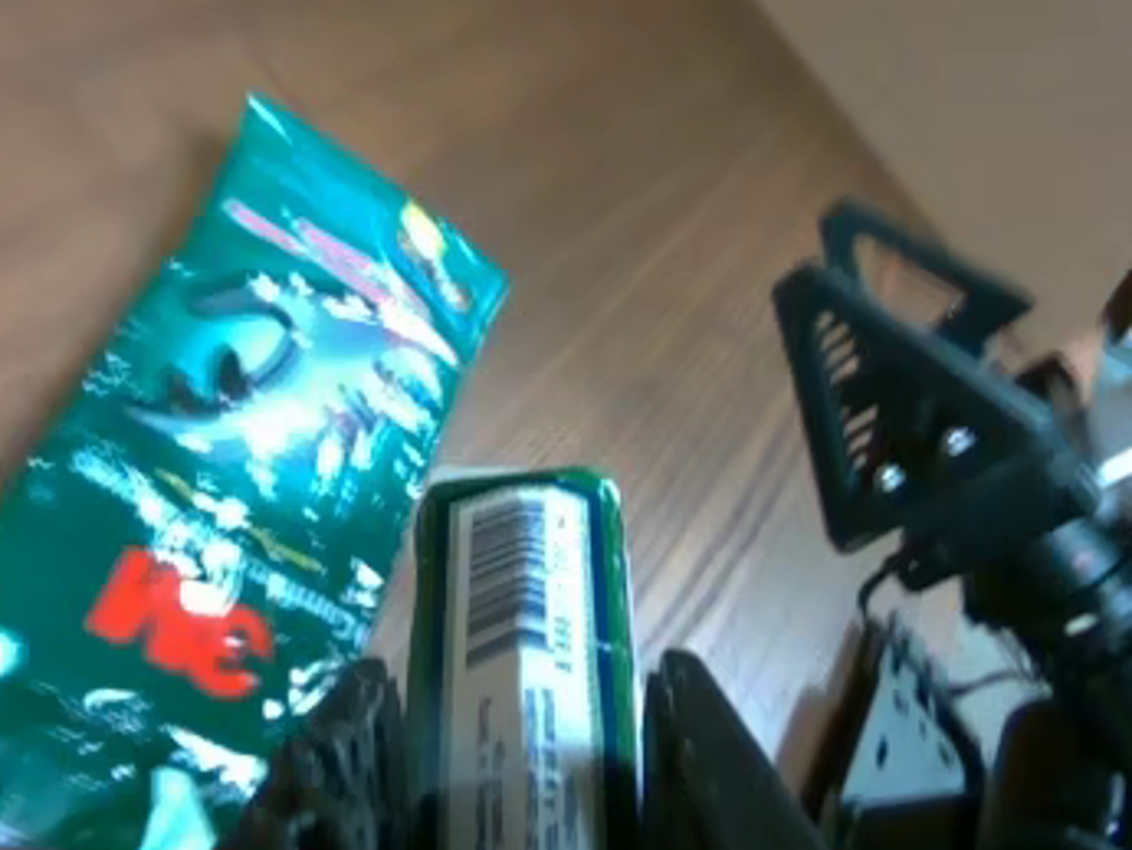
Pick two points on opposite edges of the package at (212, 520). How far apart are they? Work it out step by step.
Physical size ≈ 27.9 cm
Edge pixels: (3, 845), (416, 206)
Apparent size = √((416 - 3)² + (845 - 206)²) = 761 px
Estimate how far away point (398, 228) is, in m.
0.459
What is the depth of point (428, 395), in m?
0.446
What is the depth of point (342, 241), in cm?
43.8
